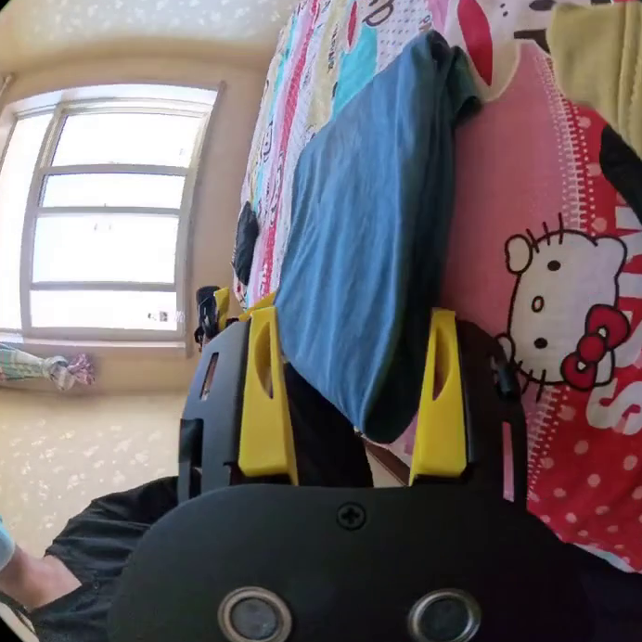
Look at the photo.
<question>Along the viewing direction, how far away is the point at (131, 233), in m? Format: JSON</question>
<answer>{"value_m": 1.468}</answer>
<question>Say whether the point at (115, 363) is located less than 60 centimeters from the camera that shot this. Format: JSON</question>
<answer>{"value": false}</answer>
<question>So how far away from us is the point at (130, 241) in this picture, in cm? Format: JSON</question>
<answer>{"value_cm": 147.6}</answer>
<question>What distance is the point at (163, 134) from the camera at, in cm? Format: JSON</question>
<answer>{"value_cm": 140.1}</answer>
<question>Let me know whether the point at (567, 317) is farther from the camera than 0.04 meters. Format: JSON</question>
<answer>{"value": true}</answer>
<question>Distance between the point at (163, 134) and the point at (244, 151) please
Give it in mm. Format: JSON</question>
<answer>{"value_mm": 701}</answer>
